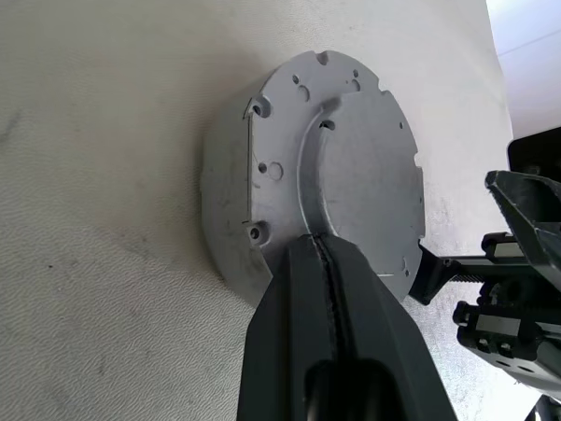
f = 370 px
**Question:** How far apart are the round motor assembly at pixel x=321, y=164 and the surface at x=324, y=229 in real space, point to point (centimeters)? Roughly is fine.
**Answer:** 2 cm.

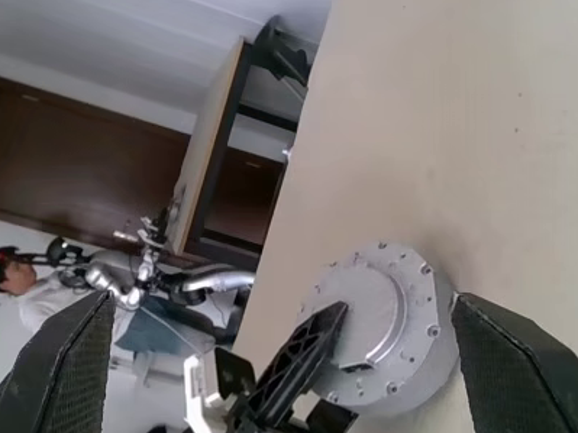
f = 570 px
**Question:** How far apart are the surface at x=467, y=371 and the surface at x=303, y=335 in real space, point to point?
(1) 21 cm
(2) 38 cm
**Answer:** 1

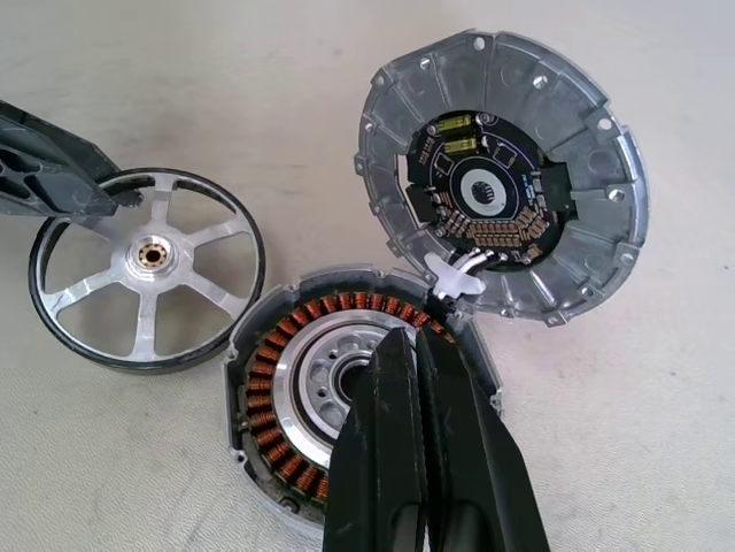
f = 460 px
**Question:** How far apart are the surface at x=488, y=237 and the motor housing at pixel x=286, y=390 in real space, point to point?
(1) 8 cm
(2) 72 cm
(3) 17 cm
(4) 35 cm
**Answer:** 1

